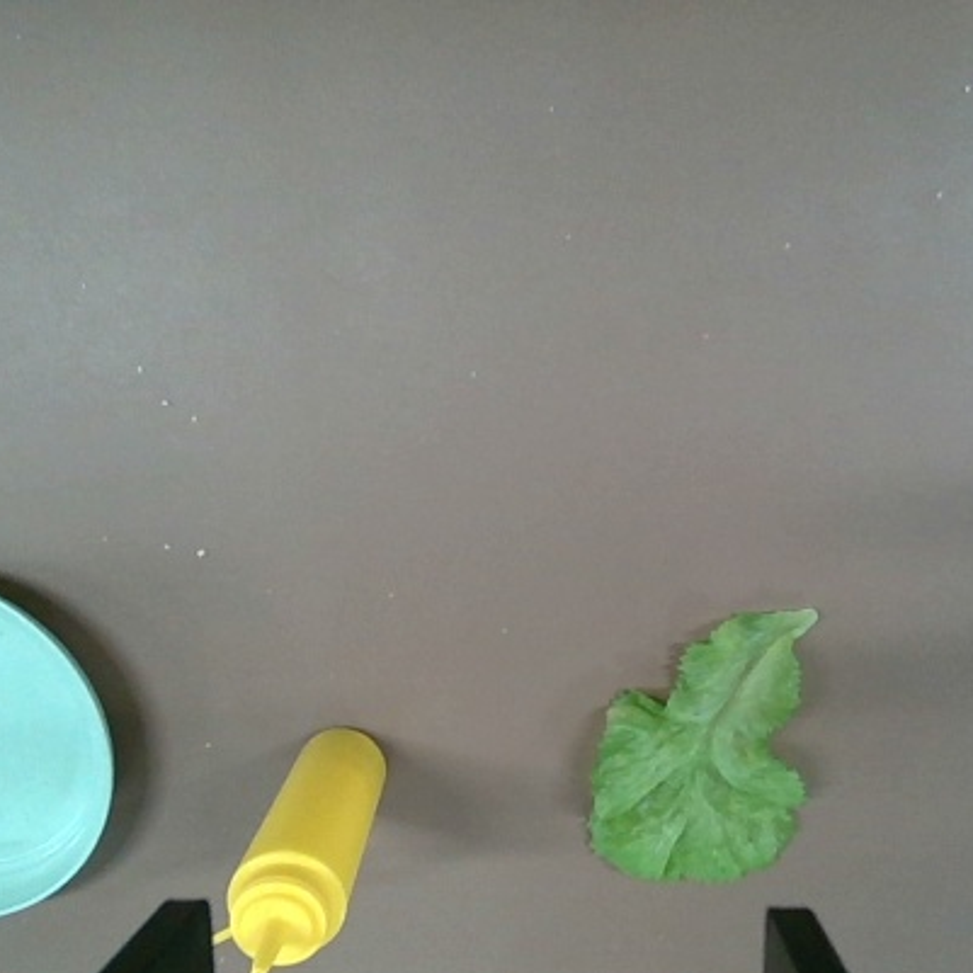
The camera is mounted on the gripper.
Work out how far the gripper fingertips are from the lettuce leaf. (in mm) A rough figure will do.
350
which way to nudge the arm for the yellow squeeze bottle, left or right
left
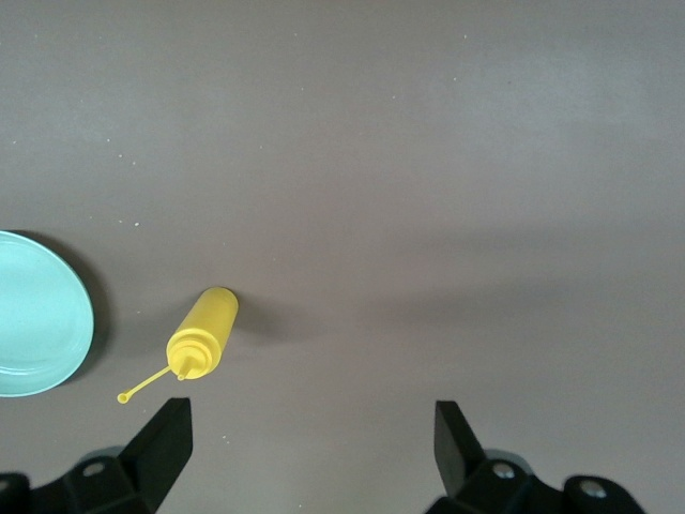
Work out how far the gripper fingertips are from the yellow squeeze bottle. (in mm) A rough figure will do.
230
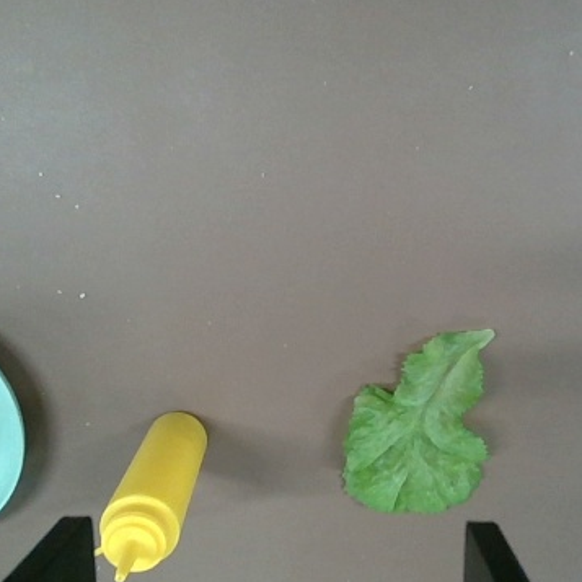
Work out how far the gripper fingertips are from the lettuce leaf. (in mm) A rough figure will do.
352
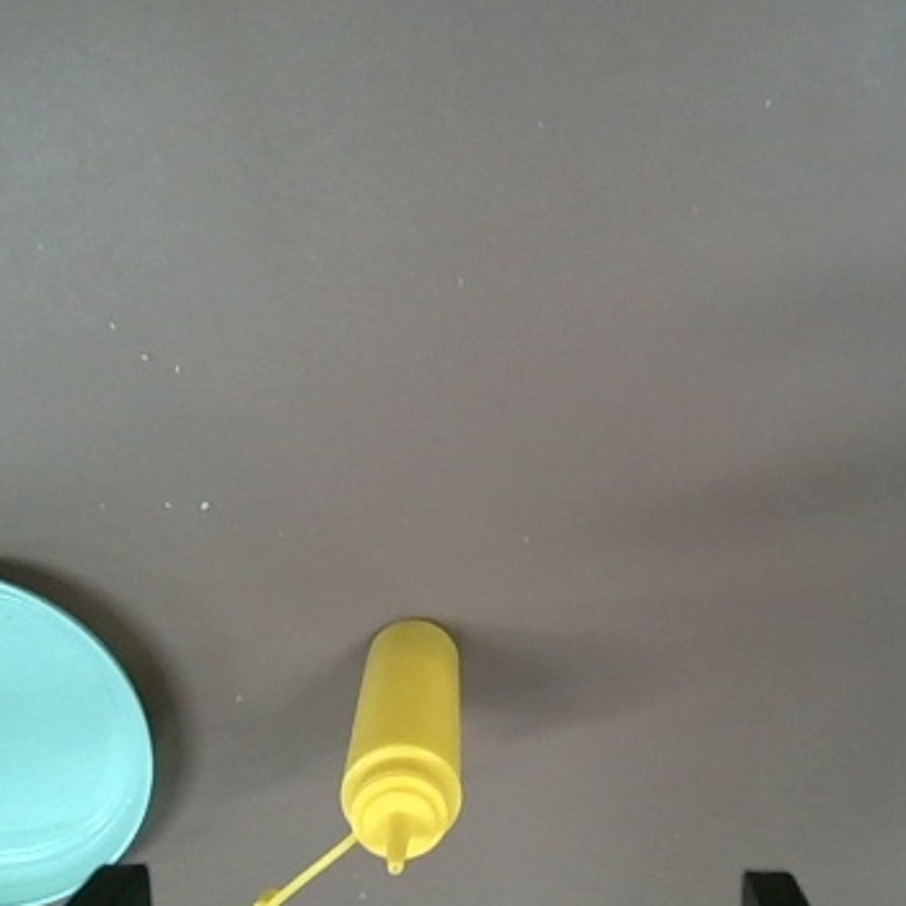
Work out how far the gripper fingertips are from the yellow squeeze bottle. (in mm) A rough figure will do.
226
